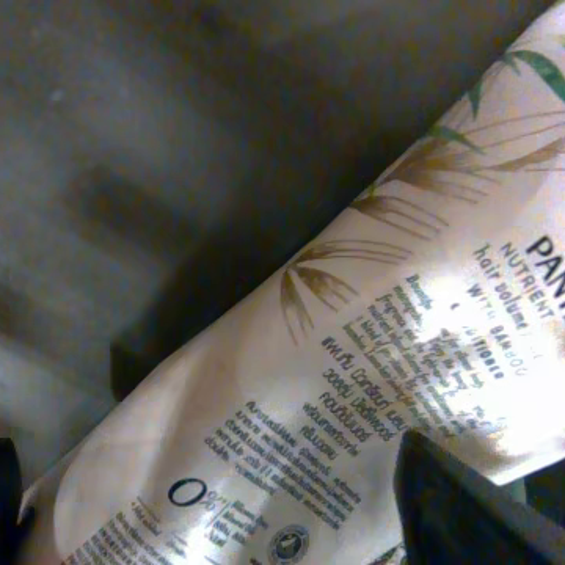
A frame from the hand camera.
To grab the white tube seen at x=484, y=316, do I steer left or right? right
